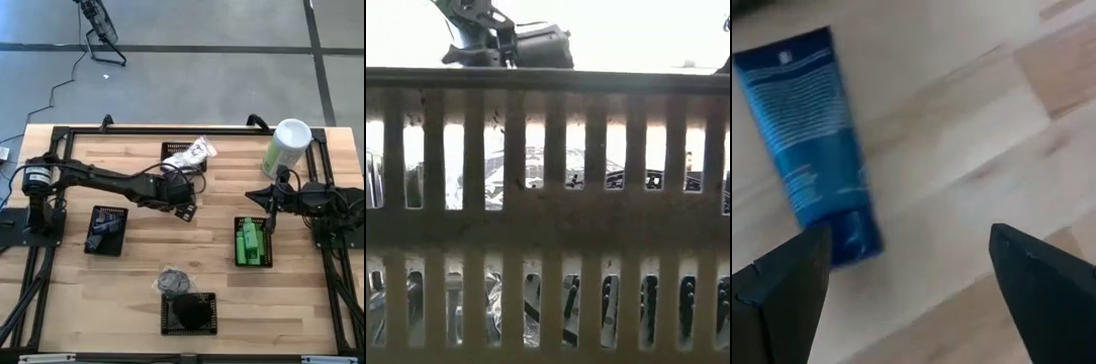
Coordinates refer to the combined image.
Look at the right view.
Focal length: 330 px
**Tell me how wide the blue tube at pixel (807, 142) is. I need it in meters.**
Just about 0.034 meters.

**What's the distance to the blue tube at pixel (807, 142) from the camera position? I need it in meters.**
The blue tube at pixel (807, 142) sits about 0.130 meters away.

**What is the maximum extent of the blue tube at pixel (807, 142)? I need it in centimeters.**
My estimate is 9.6 centimeters.

